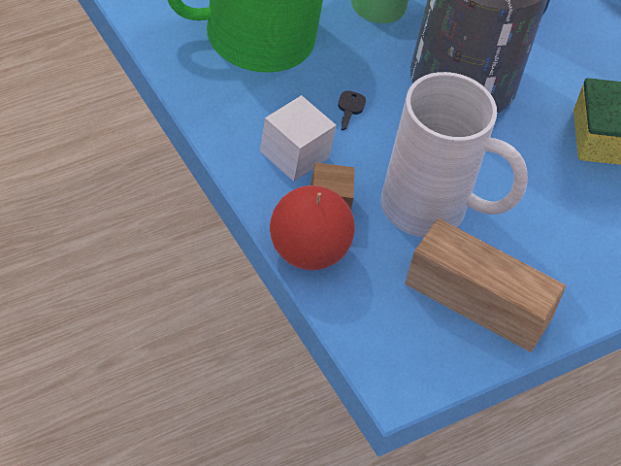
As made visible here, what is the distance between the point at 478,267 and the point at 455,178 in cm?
6.7

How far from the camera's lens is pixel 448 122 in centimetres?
120.5

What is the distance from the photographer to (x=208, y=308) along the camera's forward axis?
2.18 meters

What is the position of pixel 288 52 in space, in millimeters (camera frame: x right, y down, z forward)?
(-17, -142, 1287)

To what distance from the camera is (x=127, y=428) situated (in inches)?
80.54

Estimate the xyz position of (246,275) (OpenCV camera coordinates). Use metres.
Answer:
(-0.086, 0.057, 2.219)

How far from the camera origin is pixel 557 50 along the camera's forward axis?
4.451 feet

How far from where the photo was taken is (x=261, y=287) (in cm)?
220.9

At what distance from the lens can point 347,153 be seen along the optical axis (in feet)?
4.12

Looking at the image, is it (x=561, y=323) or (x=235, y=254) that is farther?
(x=235, y=254)

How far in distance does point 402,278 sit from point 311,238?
86mm

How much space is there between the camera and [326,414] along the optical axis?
2.10 metres

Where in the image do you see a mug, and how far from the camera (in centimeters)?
(442,162), 114.8 centimeters

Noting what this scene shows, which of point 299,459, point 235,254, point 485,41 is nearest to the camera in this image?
point 485,41

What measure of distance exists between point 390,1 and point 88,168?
1.04m

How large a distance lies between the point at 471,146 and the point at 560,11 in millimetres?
298

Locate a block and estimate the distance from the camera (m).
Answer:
(484, 284), 1.140 m

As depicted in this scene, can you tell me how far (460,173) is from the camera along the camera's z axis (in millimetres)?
1160

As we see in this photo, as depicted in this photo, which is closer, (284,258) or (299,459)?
(284,258)
